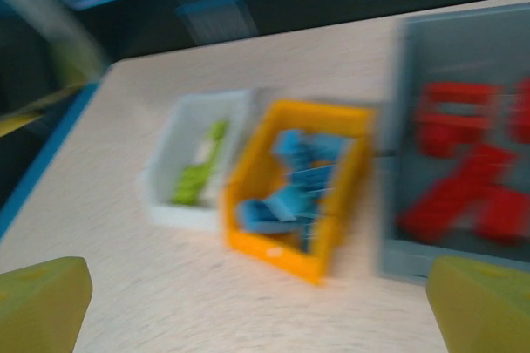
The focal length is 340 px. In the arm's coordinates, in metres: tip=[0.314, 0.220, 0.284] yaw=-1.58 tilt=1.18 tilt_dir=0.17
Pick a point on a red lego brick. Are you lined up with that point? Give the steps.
Red lego brick: at (504, 220)
Going straight down, the gripper lands: below the picture
Error right in the picture ~ 0.127 m
Error up in the picture ~ 0.102 m
Picture right, in the arm's axes = (cos(yaw), sin(yaw)) = (cos(-1.58), sin(-1.58)) = (-0.009, -1.000)
Picture up, in the arm's axes = (-sin(yaw), cos(yaw)) = (1.000, -0.009)
Move = error right * picture right + error up * picture up = 0.127 * (-0.009, -1.000) + 0.102 * (1.000, -0.009) = (0.101, -0.128) m
New position = tip + move = (0.314, 0.220) + (0.101, -0.128) = (0.415, 0.092) m
Length of the move = sqrt(0.101**2 + (-0.128)**2) = 0.163 m
Lined up (within 0.02 m)? 0.163 >= 0.02, so no
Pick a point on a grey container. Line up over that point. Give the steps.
Grey container: at (474, 45)
Going straight down, the gripper lands: below the picture
Error right in the picture ~ 0.163 m
Error up in the picture ~ 0.268 m
Picture right, in the arm's axes = (cos(yaw), sin(yaw)) = (cos(-1.58), sin(-1.58)) = (-0.009, -1.000)
Picture up, in the arm's axes = (-sin(yaw), cos(yaw)) = (1.000, -0.009)
Move = error right * picture right + error up * picture up = 0.163 * (-0.009, -1.000) + 0.268 * (1.000, -0.009) = (0.267, -0.165) m
New position = tip + move = (0.314, 0.220) + (0.267, -0.165) = (0.581, 0.055) m
Length of the move = sqrt(0.267**2 + (-0.165)**2) = 0.314 m
Already lined up (within 0.02 m)? 0.314 >= 0.02, so no
